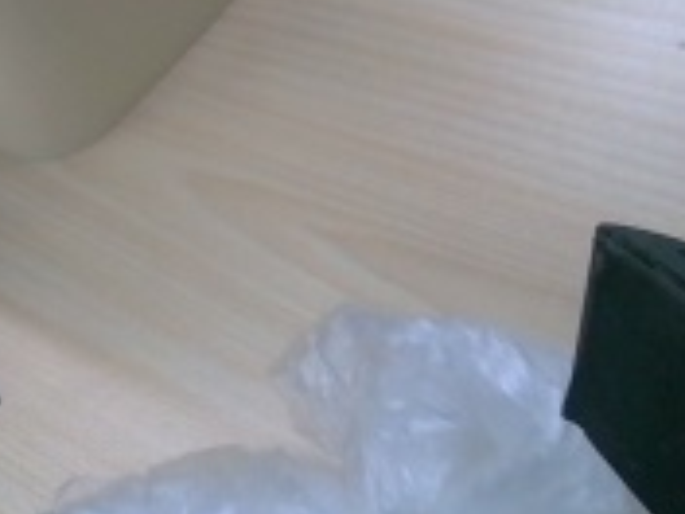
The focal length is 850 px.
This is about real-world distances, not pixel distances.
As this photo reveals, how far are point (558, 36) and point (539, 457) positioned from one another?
0.193 m

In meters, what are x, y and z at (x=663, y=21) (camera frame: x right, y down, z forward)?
(0.105, -0.079, 0.299)

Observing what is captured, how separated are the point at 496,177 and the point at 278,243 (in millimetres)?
68

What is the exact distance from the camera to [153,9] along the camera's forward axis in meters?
0.281

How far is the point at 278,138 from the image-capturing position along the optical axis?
0.917ft

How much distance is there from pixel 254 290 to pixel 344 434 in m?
0.096

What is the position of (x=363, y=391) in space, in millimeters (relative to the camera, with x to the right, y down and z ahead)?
(3, 24, 156)

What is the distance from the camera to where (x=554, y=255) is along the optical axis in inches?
9.63

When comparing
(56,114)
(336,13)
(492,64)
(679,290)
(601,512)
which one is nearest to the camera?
(679,290)

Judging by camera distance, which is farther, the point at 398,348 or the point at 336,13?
the point at 336,13

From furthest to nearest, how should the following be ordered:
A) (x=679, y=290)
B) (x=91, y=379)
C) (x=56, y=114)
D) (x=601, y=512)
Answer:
(x=56, y=114)
(x=91, y=379)
(x=601, y=512)
(x=679, y=290)

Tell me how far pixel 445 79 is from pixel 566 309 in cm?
9.5

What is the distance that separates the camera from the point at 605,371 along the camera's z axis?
0.099 metres

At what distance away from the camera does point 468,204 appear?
10.12 inches

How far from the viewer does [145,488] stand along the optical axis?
152 millimetres

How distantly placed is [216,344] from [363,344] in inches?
3.21

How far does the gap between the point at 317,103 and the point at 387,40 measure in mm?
39

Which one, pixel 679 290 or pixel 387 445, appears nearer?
pixel 679 290

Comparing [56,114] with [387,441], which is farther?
[56,114]

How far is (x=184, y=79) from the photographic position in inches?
11.81

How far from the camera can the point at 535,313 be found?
233mm

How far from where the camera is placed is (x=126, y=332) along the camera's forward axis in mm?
237

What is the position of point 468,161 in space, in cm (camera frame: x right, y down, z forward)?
(3.7, -2.9, 26.8)
